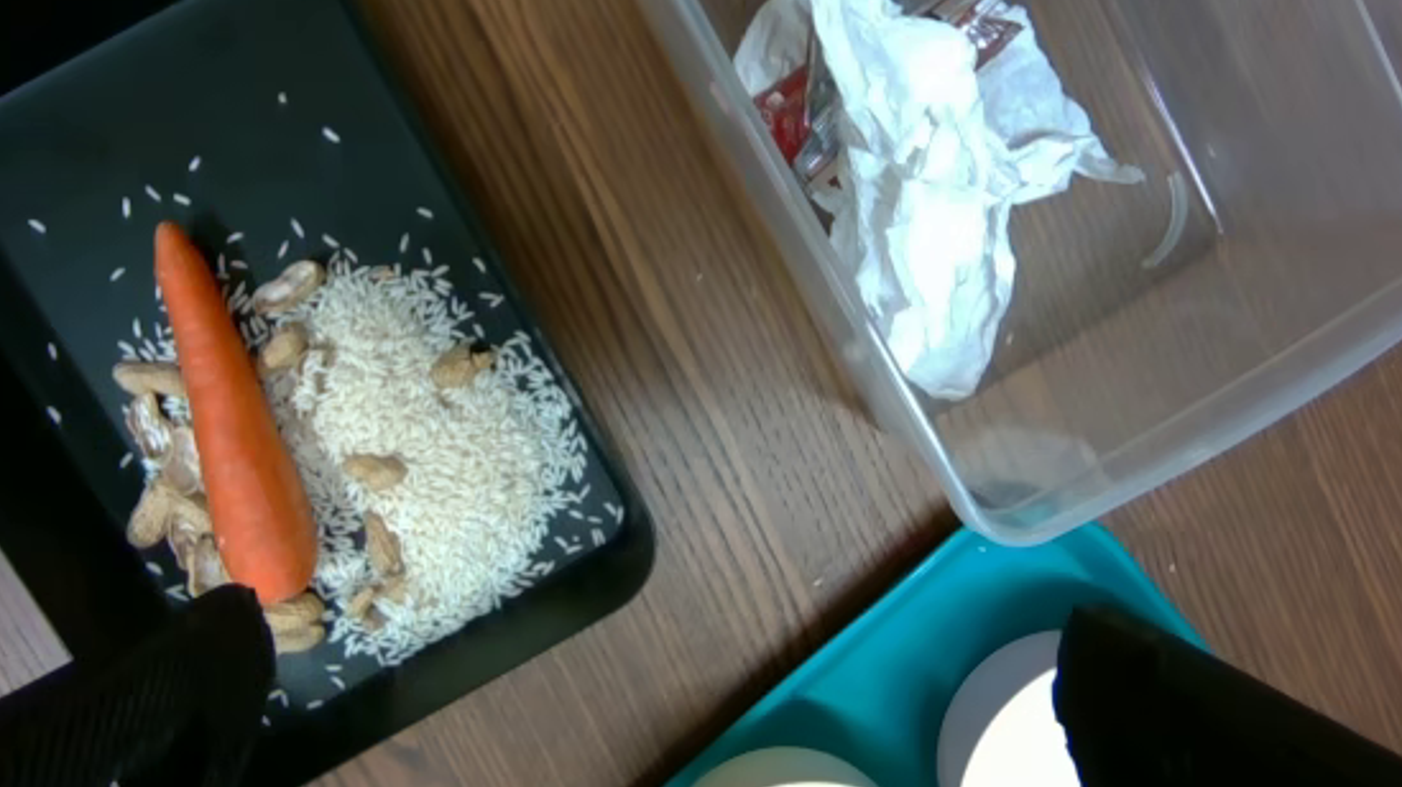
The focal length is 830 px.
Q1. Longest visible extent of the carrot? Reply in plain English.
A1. It's about 0.135 m long.

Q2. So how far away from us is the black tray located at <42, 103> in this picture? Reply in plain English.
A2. That's 0.289 m.

